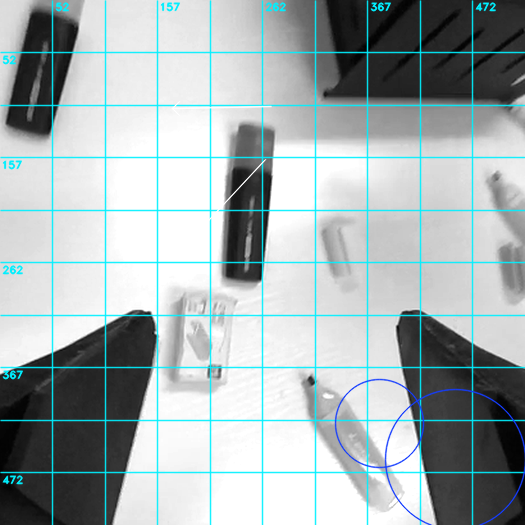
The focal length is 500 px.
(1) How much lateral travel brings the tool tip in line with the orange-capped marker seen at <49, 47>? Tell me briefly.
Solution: About 5 in left, I think.
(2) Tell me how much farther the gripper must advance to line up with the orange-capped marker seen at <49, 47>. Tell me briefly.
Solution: Looks like 8 in.
